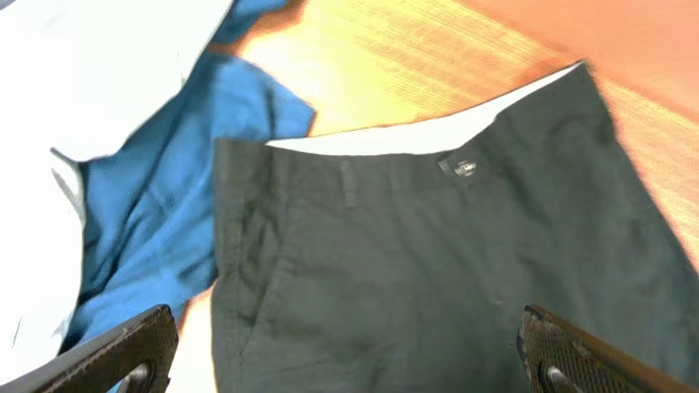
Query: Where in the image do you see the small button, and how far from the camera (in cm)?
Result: (464, 167), 36.9 cm
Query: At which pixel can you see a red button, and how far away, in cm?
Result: No red button in view
